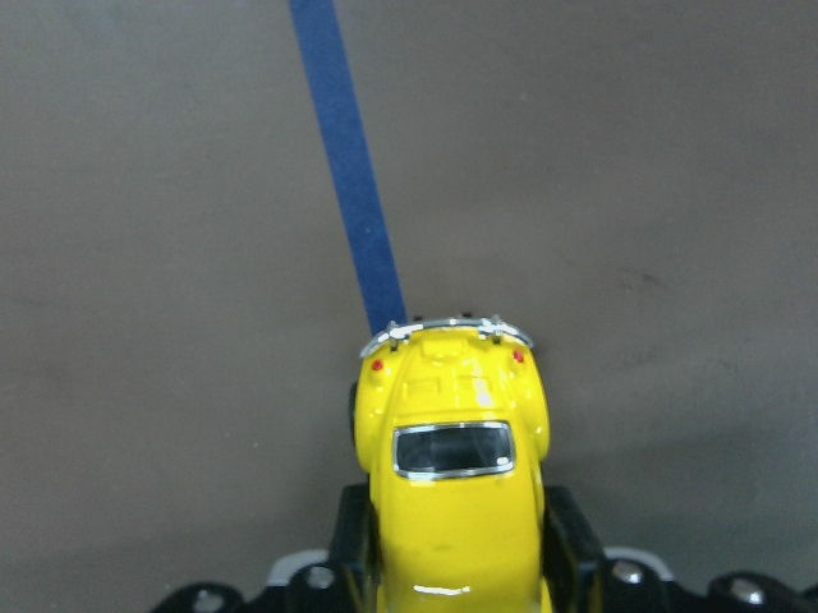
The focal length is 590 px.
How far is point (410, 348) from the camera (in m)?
0.135
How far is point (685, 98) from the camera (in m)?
0.139
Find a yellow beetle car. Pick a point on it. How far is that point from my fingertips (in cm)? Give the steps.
Where the fingertips would meet: at (455, 520), depth ≈ 16.0 cm
Yellow beetle car: at (450, 422), depth ≈ 12.6 cm
Ahead = object depth − fingertip depth = 12.6 − 16.0 = -3.4 cm
Right of the fingertips ≈ -0.4 cm
Down from the fingertips ≈ -3.3 cm
Straight-line distance = √(ahead² + right² + down²) = √((-3.4)² + (-0.4)² + (-3.3)²) = 4.8 cm
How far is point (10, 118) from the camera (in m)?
0.144
